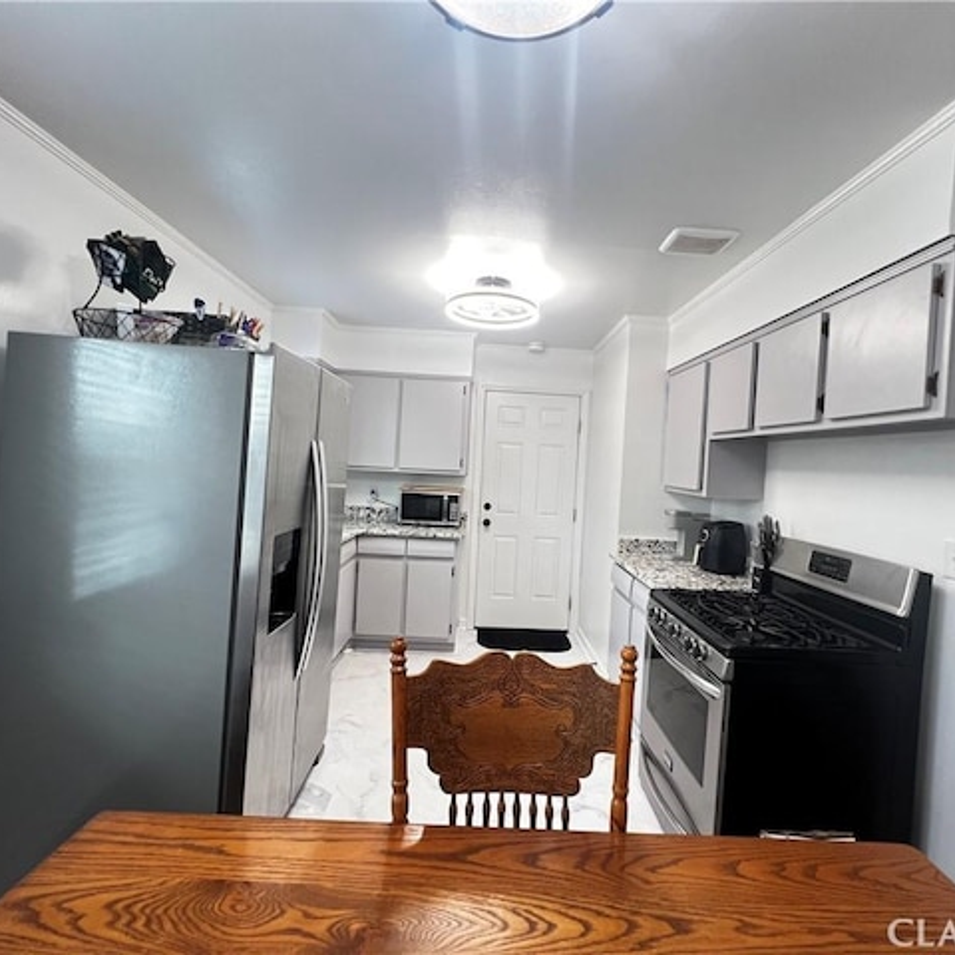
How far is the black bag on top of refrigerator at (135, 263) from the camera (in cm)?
191.2
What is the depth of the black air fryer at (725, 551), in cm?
310.5
